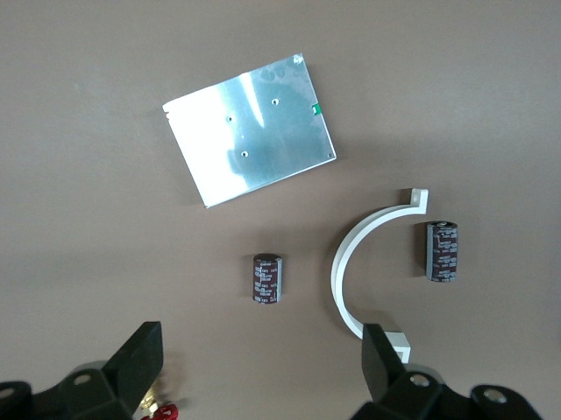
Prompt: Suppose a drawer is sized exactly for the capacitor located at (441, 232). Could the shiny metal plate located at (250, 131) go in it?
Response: No

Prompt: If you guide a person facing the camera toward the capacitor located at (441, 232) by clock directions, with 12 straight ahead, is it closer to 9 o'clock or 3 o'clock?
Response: 9 o'clock

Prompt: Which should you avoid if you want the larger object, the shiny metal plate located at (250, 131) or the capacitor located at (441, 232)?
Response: The capacitor

